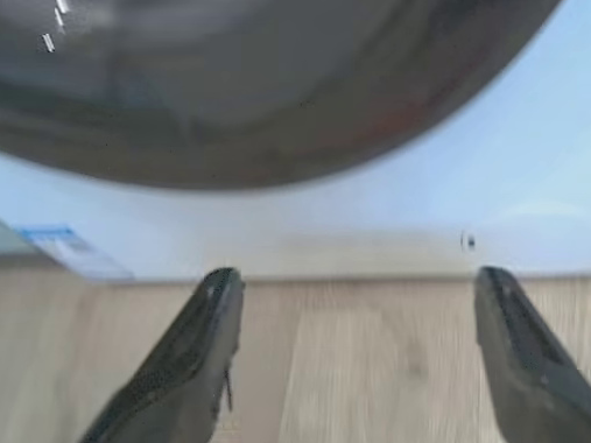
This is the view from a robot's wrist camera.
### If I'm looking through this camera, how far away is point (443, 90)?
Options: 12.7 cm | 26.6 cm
26.6 cm

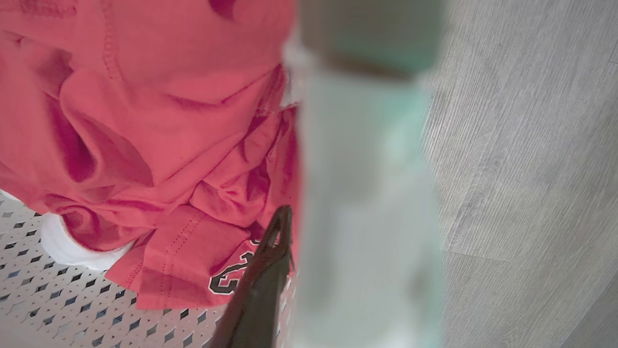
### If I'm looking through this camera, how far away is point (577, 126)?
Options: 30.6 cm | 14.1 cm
30.6 cm

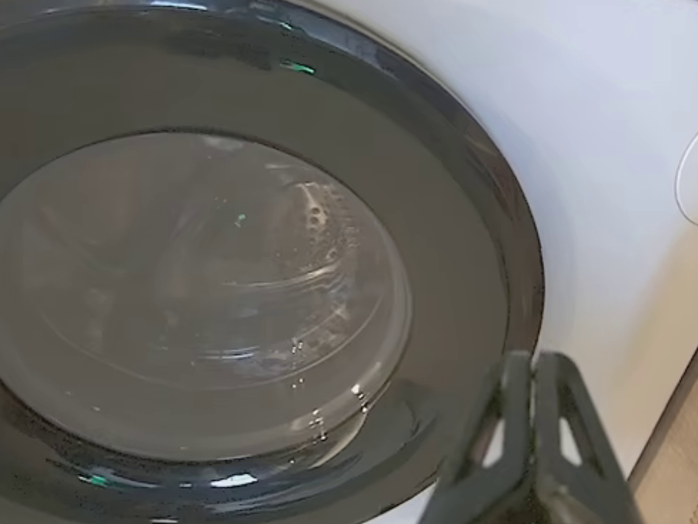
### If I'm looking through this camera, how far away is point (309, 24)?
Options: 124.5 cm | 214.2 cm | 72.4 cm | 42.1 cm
42.1 cm

